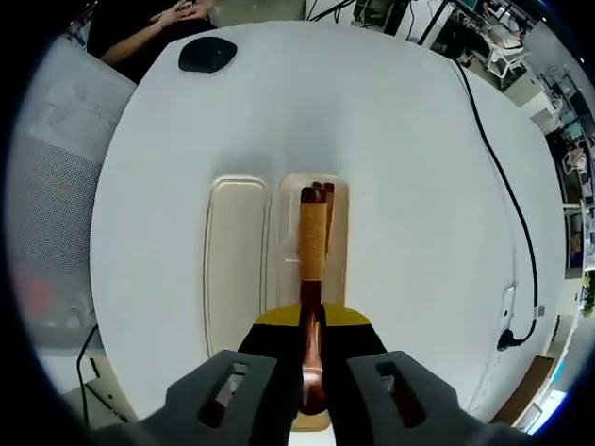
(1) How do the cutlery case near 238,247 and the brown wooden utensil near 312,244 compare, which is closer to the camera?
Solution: The brown wooden utensil
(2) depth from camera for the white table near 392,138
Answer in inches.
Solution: 7.0 in
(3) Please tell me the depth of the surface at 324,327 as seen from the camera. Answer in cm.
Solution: 8.0 cm
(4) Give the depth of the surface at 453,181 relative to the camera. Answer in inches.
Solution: 6.8 in
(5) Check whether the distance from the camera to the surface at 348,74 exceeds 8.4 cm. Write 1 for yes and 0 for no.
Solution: 1
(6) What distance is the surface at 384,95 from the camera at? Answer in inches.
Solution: 7.3 in
